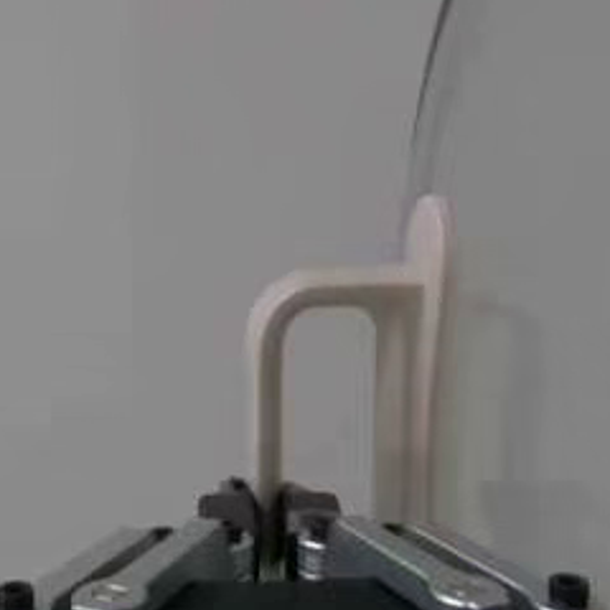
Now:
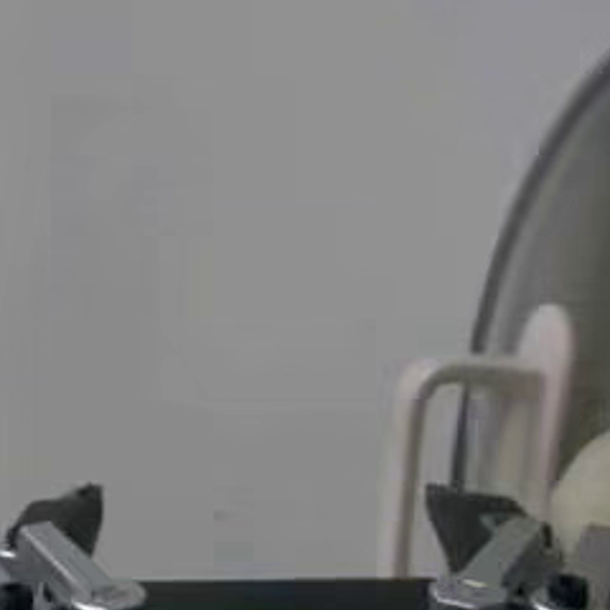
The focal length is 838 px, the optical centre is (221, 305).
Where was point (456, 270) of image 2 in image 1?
out of view
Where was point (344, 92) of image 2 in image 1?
out of view
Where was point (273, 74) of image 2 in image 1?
out of view
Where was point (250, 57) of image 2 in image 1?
out of view
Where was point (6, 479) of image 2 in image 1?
out of view
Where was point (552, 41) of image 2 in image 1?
out of view
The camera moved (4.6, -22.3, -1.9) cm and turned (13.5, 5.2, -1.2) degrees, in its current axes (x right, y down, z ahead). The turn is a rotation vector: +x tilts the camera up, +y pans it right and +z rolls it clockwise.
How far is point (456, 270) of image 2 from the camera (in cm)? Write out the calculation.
Same point in image 1: out of view, so can't triangulate
Estimated depth ≈ 57.9 cm
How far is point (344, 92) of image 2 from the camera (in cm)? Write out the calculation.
Same point in image 1: out of view, so can't triangulate
Estimated depth ≈ 58.9 cm
